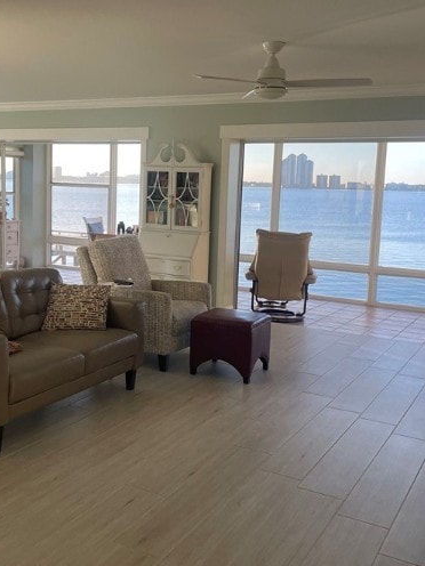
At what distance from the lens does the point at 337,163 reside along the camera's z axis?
8887 millimetres

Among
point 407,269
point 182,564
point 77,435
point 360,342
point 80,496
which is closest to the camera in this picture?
point 182,564

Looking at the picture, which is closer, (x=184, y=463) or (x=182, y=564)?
(x=182, y=564)

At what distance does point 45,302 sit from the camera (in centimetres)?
439

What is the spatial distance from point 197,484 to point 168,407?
107cm

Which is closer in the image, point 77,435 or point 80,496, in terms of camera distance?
point 80,496

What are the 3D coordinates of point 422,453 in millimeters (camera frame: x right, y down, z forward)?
(1153, 942, 3643)

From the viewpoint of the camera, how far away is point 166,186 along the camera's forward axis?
7.47 metres

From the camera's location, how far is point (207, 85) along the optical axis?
21.3ft

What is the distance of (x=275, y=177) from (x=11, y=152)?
4236mm

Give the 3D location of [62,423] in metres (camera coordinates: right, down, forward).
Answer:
(-0.90, 0.84, 3.79)

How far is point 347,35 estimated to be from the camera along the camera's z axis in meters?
4.30

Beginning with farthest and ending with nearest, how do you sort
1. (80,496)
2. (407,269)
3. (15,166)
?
1. (15,166)
2. (407,269)
3. (80,496)

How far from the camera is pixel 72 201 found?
1030cm

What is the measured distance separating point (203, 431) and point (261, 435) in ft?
1.09

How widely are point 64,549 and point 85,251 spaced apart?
296 centimetres

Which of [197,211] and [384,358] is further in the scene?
[197,211]

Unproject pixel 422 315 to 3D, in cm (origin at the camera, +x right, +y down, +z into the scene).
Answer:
(251, 39, 787)

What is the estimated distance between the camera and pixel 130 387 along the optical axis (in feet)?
14.6

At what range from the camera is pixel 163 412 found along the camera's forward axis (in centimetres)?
407

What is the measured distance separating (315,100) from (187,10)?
10.5 ft

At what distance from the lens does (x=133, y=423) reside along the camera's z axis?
12.6 feet

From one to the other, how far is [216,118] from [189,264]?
5.59 feet
